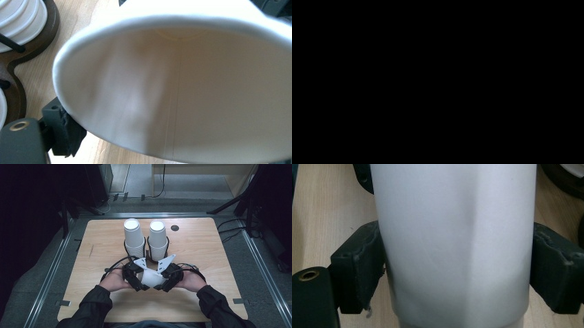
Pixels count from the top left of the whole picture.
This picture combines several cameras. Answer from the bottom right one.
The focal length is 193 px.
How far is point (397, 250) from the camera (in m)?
0.072
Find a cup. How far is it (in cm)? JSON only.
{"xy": [451, 204], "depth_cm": 6.0}
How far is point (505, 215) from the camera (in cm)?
6.3
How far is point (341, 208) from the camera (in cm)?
19.2
